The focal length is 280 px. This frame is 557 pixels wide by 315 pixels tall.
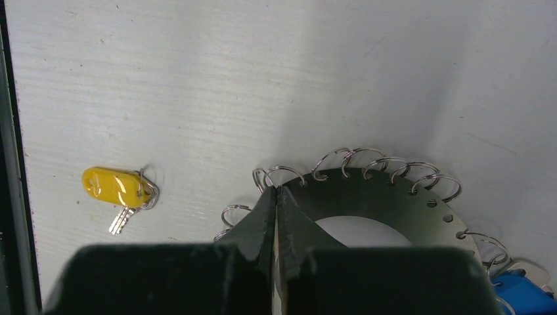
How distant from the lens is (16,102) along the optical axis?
183mm

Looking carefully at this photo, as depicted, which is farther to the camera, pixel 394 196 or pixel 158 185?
pixel 158 185

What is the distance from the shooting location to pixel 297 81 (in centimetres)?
14.4

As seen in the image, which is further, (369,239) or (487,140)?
(369,239)

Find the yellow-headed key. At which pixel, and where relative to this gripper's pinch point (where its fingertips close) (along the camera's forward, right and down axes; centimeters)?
(113, 186), offset (3.1, -10.5, -0.1)

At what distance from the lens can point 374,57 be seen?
0.441 ft

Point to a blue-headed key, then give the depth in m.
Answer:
(520, 295), 0.142 m

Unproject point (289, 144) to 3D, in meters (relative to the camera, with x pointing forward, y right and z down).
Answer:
(0.154, 0.006, -0.009)

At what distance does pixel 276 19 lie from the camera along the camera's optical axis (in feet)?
0.45

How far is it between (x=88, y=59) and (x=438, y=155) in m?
0.20

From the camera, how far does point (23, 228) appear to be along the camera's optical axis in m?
0.21

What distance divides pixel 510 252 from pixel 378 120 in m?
0.10

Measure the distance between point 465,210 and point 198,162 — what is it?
148 millimetres

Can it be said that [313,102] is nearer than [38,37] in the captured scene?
Yes

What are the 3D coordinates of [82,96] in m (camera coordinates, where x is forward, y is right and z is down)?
(0.172, -0.120, -0.039)

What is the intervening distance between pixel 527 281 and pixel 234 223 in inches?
6.26

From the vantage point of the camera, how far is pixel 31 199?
20.4 cm

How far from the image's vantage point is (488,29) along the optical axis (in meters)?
0.12

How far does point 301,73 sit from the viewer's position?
0.470ft
